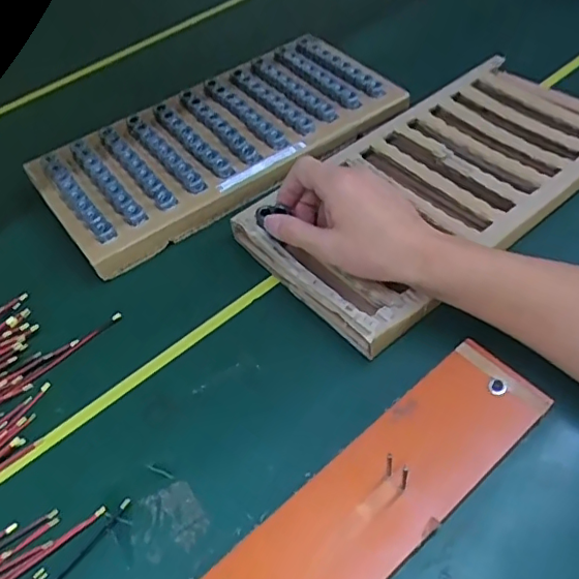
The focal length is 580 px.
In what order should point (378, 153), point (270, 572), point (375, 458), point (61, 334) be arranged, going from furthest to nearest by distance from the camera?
point (378, 153), point (61, 334), point (375, 458), point (270, 572)

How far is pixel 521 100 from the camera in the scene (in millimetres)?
590

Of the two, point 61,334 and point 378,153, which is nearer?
point 61,334

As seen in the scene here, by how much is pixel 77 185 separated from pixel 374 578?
41.8 centimetres

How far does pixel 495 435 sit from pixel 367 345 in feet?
0.345

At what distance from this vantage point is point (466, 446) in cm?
37.7

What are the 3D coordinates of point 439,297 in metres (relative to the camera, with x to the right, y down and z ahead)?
(0.110, 0.006, 0.423)

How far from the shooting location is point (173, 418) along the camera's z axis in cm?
42.0

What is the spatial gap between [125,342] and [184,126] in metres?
0.243

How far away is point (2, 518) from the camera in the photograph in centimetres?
38.0

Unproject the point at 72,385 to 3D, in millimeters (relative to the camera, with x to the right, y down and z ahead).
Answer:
(-166, 73, 444)

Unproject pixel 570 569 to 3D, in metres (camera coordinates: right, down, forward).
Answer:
(0.162, 0.162, 0.334)

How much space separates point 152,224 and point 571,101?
16.89 inches

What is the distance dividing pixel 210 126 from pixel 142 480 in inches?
14.12

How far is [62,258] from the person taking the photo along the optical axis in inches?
20.26

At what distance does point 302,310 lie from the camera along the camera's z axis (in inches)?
18.63

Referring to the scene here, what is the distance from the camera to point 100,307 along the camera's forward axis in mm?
482

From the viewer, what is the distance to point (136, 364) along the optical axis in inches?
18.16

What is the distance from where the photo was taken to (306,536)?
0.343 metres

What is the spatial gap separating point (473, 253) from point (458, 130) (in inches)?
8.21

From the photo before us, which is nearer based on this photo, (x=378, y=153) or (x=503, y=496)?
(x=503, y=496)

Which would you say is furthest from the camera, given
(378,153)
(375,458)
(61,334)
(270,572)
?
(378,153)
